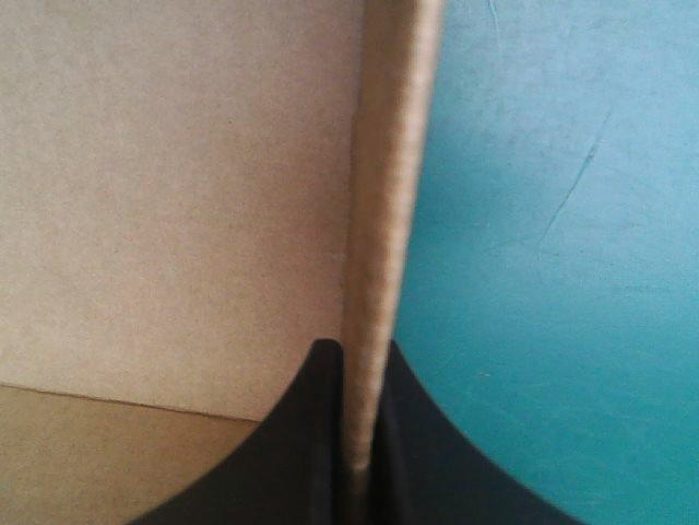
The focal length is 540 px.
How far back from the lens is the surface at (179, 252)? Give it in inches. 7.2 in.
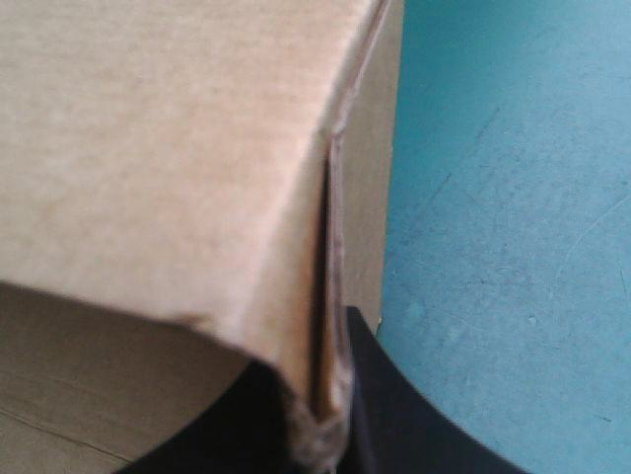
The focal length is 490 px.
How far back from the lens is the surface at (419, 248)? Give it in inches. 10.4 in.
